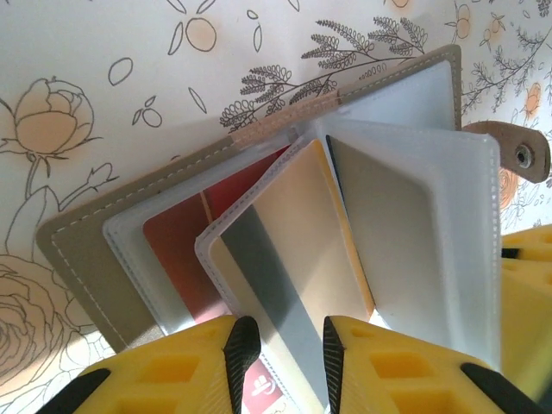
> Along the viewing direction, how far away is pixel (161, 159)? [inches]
3.9 in
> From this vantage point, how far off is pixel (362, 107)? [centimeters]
12.4 cm
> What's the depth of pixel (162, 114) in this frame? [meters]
0.096 m
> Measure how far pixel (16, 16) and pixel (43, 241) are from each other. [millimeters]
53 mm
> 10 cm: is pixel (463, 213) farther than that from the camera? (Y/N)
N
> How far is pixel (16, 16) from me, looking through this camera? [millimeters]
75 mm
